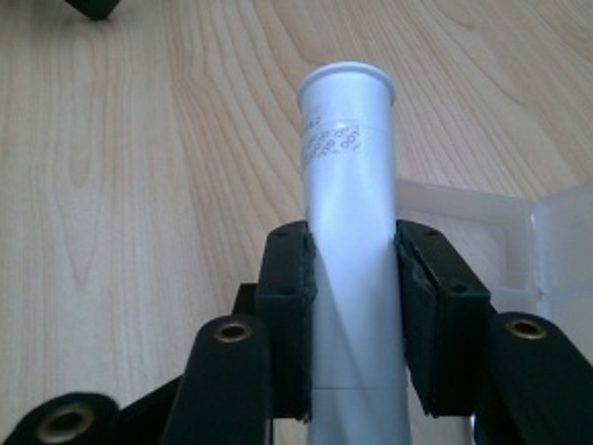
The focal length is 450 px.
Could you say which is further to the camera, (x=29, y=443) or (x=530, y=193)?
(x=530, y=193)

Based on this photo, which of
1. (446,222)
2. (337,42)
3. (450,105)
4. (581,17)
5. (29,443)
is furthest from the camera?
(581,17)

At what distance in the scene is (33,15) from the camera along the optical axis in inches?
10.13

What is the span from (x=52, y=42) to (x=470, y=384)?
10.64 inches

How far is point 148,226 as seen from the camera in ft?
0.641

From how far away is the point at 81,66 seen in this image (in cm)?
23.9

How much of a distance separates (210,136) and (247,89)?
36 millimetres

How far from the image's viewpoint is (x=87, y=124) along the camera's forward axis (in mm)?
221

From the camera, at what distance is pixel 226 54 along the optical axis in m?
0.248

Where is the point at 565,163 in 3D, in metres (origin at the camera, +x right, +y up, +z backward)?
(0.136, 0.030, -0.220)

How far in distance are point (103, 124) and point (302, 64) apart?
10.8 cm

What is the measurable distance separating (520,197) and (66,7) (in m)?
0.270

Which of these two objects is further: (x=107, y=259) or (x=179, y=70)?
(x=179, y=70)

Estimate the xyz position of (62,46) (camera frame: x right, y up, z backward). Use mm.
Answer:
(-127, 96, -246)

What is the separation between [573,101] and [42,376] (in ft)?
0.936

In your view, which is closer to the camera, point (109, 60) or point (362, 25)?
point (109, 60)

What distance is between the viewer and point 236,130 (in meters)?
0.222

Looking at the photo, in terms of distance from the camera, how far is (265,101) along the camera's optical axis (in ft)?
0.762

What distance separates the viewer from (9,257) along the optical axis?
0.186 m

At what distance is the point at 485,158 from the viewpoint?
0.219 meters

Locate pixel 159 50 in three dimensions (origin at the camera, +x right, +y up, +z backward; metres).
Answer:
(-0.075, 0.095, -0.248)

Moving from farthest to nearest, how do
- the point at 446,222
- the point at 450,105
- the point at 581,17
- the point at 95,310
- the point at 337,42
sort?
1. the point at 581,17
2. the point at 337,42
3. the point at 450,105
4. the point at 446,222
5. the point at 95,310

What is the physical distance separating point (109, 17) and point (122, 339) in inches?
7.43
